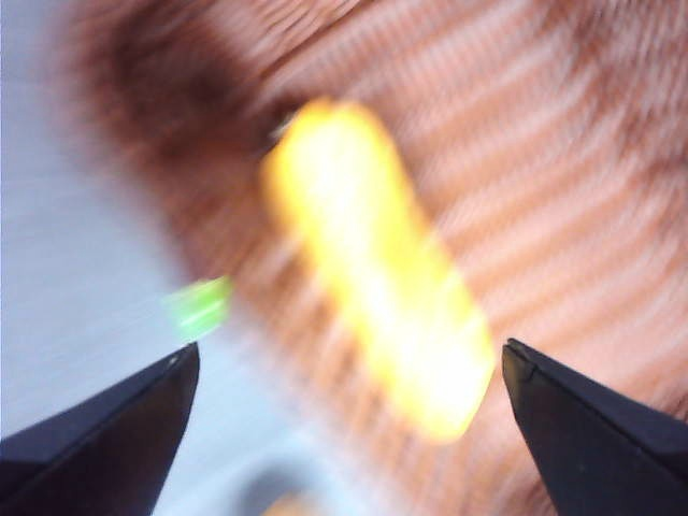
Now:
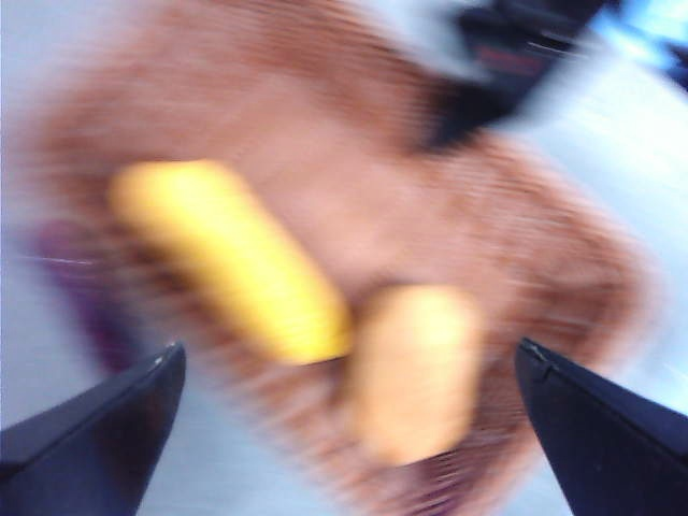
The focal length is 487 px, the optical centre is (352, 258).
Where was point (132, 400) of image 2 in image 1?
on the gripper
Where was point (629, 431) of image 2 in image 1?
on the gripper
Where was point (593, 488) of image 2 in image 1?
on the gripper
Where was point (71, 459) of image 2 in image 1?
on the gripper
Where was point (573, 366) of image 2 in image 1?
on the gripper
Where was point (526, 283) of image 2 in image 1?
out of view
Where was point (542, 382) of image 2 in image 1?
on the gripper
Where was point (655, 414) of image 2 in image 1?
on the gripper
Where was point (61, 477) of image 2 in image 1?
on the gripper
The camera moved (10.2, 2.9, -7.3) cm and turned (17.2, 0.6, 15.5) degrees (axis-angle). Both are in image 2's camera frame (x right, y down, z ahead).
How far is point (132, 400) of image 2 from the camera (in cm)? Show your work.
Same point in image 1: it moves with the camera, so can't triangulate
Depth by eye ≈ 9.4 cm
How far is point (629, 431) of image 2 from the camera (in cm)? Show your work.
Same point in image 1: it moves with the camera, so can't triangulate
Depth by eye ≈ 8.1 cm
